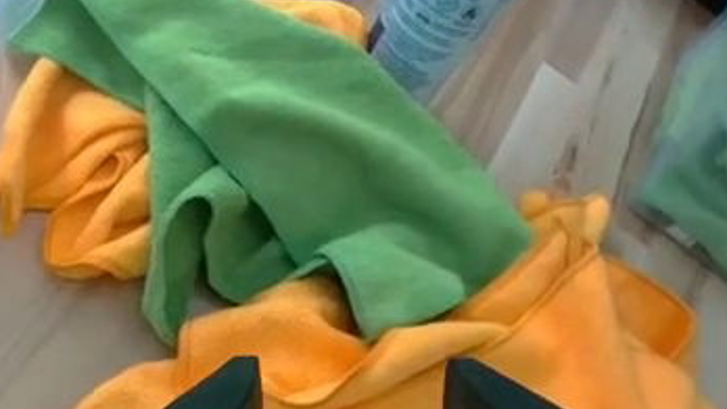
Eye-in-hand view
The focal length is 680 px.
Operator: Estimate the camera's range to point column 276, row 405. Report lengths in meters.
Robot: 0.301m.
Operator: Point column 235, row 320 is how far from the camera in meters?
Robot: 0.320m.
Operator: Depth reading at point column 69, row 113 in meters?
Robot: 0.360m.
